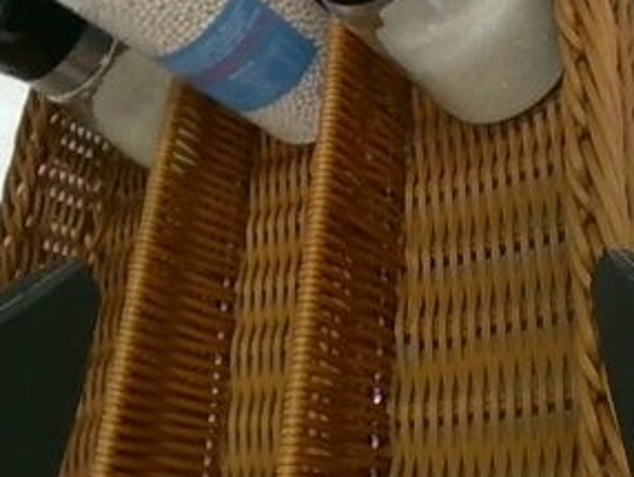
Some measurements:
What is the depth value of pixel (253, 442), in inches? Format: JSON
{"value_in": 13.8}
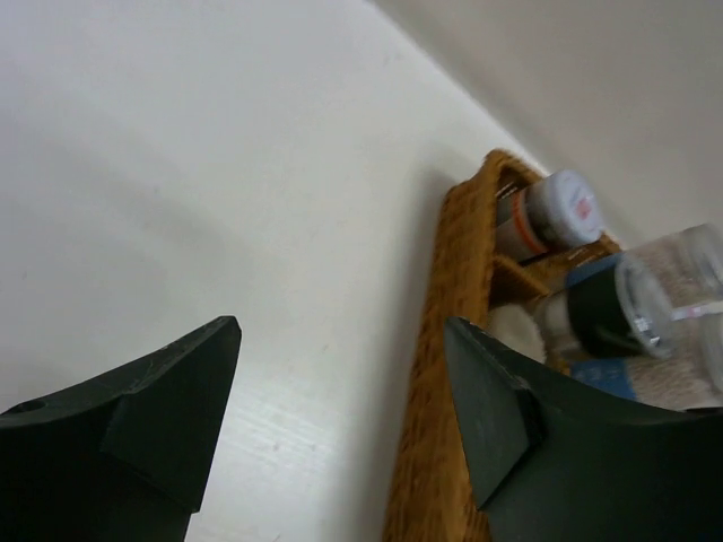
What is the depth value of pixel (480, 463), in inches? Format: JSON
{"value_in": 4.1}
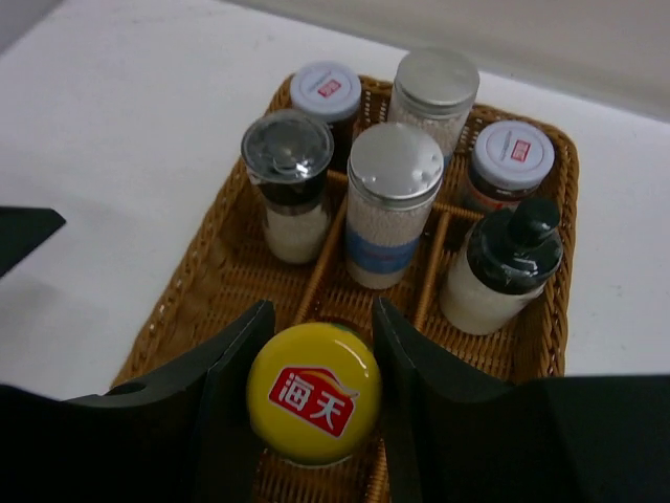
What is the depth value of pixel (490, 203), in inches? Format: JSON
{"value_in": 13.5}
